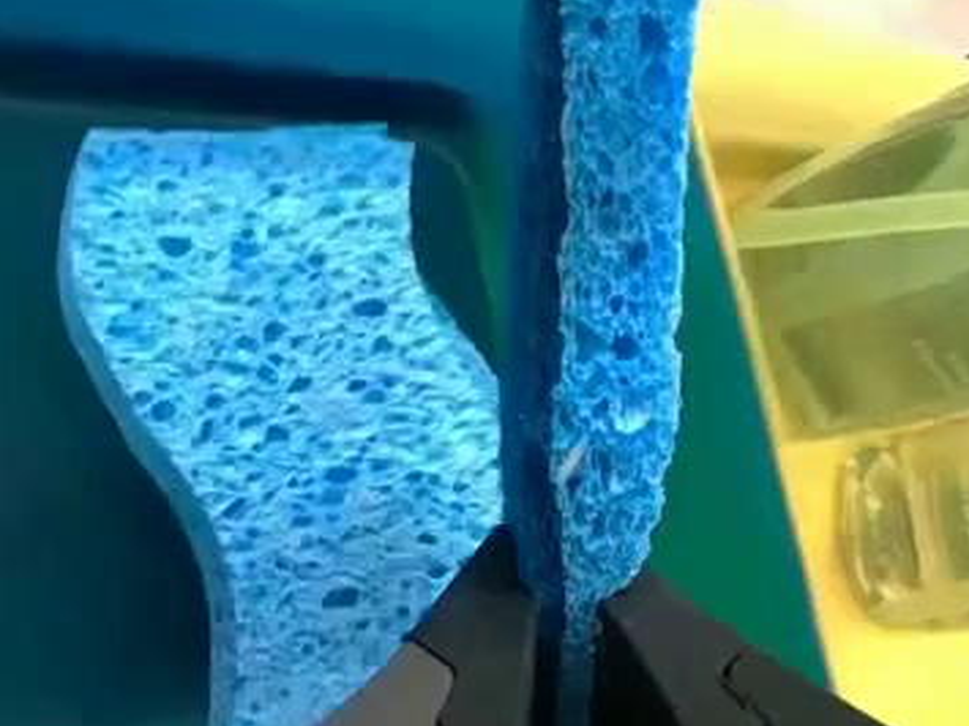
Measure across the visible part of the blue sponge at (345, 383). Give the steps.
Physical size ≈ 6.2 cm
Edge pixels: (141, 453), (464, 343)
Apparent size = √((464 - 141)² + (453 - 343)²) = 341 px
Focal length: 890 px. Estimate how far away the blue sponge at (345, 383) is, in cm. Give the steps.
Depth = focal length · physical size / apparent size = 890 · 6.2 / 341 = 16.2 cm
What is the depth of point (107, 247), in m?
0.143
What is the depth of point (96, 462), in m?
0.166
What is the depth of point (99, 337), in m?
0.138
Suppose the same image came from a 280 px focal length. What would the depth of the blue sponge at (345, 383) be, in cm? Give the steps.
Depth = focal length · physical size / apparent size = 280 · 6.2 / 341 = 5.1 cm
